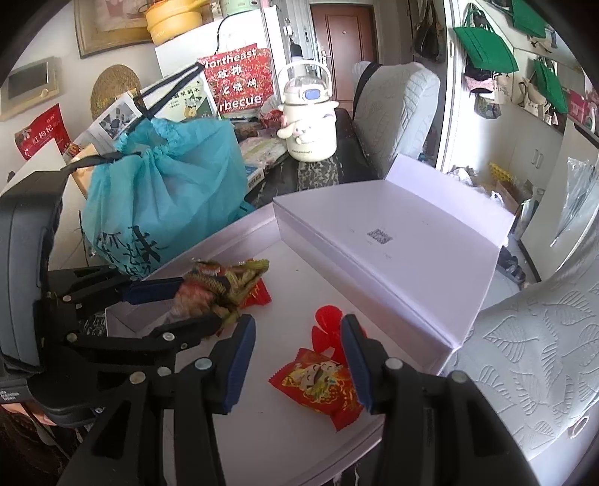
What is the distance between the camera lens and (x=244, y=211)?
0.921 ft

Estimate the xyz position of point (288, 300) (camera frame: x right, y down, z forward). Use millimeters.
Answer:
(-8, 41, 224)

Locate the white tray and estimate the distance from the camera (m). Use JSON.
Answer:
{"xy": [299, 440], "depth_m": 0.137}

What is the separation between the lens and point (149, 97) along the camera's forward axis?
6.32 inches

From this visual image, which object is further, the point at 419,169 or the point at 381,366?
the point at 419,169

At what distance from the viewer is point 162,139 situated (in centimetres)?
18.5

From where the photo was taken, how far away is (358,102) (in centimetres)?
56.1

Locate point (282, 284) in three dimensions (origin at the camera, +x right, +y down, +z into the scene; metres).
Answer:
(-0.015, 0.026, 0.237)

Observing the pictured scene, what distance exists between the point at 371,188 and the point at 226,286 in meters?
0.239

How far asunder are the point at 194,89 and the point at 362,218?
2.017ft

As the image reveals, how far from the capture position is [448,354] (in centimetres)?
11.8

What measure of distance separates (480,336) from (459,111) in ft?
5.248

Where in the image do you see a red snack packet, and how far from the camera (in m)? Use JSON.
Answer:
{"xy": [321, 385], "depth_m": 0.145}

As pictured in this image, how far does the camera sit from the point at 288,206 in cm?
23.2

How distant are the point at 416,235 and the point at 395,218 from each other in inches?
1.33

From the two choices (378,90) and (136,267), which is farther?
(378,90)

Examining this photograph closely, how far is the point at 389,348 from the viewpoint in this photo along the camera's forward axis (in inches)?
6.98

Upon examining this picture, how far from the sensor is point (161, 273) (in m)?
0.201

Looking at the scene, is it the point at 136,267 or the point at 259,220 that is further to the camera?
the point at 259,220
